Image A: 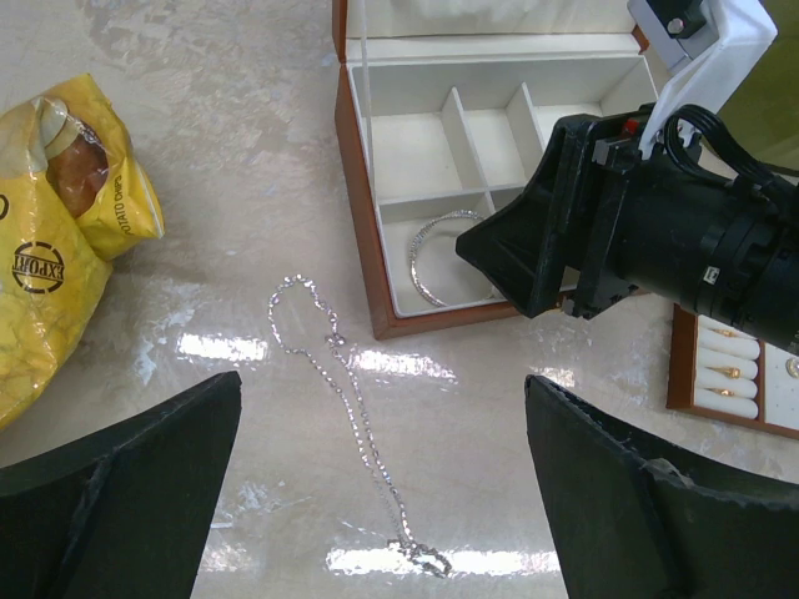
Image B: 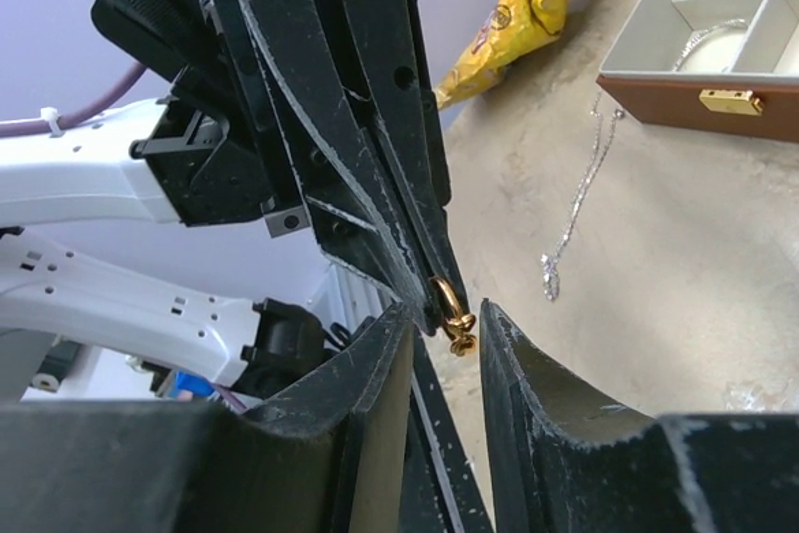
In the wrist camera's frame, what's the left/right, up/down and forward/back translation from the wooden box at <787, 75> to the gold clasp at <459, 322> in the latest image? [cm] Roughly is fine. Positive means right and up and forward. (-17, -11, -12)
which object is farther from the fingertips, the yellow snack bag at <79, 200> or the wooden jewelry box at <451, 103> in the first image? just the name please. wooden jewelry box
